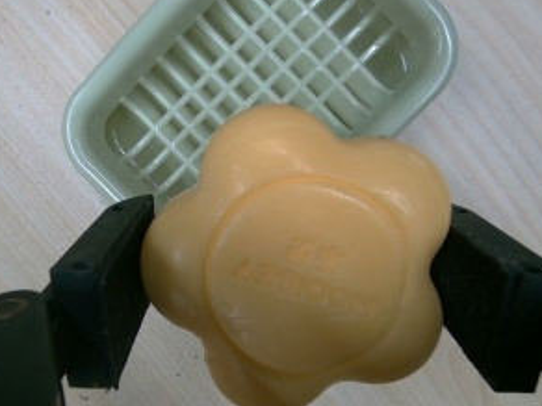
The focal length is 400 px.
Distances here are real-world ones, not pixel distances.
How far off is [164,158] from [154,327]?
78mm

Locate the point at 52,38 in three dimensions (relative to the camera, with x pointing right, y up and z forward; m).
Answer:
(-0.089, 0.068, 0.158)

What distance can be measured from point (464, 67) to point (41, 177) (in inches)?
7.07

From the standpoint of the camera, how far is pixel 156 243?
0.258ft

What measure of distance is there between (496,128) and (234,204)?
138 millimetres

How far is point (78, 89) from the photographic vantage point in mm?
131

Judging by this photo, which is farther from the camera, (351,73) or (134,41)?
(351,73)

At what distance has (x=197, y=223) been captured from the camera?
7.5 cm

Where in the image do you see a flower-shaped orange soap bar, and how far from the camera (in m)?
(301, 262), 0.072 m

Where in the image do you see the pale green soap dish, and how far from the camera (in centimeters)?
(264, 60), 14.9 centimeters

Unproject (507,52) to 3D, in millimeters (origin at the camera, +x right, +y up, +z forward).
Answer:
(92, 59, 161)

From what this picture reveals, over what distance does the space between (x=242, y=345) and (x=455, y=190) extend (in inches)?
5.06

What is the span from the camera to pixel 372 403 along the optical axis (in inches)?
7.19

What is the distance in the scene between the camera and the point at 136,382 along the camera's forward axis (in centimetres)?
18.1

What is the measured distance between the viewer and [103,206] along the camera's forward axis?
169 mm

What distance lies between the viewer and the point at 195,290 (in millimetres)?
75

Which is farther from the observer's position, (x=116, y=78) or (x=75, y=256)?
(x=116, y=78)

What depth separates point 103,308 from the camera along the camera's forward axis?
2.60 inches

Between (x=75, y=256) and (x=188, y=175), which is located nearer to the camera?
(x=75, y=256)
